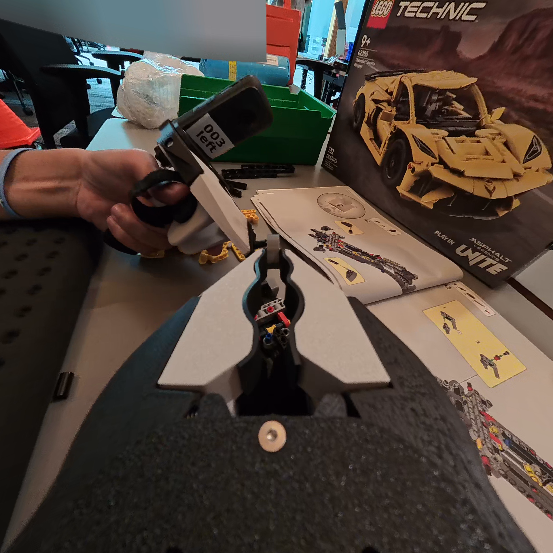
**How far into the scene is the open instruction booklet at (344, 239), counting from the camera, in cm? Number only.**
32.2

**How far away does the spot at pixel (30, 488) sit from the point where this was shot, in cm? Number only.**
12.8

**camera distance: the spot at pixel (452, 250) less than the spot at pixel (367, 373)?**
no

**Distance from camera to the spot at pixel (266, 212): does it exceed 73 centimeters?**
no

